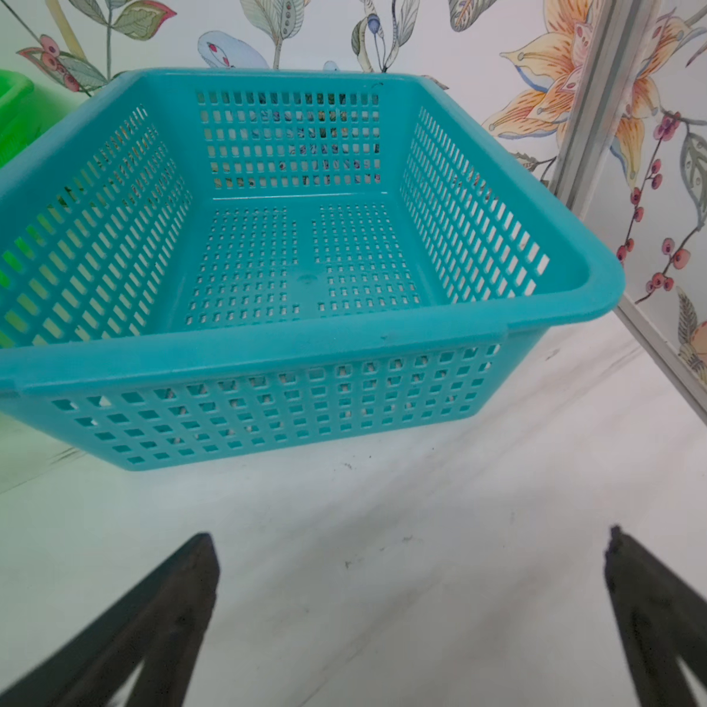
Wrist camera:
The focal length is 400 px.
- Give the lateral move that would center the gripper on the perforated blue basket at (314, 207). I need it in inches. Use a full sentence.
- The lateral offset of the perforated blue basket at (314, 207) from the gripper fingertips is 3.9 inches to the left.
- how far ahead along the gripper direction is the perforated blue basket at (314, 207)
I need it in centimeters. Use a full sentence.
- Only counting the approach direction, the perforated blue basket at (314, 207) is forward of the fingertip plane by 34.6 centimeters.
